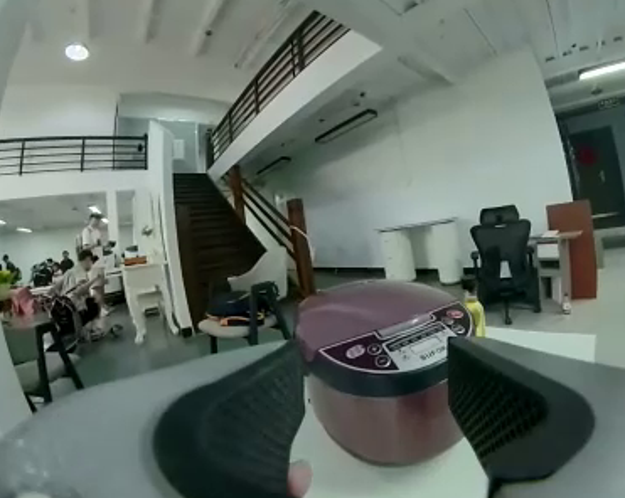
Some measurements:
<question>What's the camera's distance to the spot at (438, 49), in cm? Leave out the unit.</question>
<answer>193.6</answer>
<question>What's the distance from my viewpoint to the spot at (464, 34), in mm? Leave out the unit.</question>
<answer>1660</answer>
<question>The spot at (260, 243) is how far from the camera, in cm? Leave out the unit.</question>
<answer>421.4</answer>
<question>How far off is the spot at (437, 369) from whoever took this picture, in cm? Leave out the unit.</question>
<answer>23.9</answer>
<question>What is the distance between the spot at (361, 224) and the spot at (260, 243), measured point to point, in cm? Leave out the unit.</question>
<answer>167.2</answer>
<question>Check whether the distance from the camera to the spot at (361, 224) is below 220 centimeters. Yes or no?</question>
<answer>no</answer>
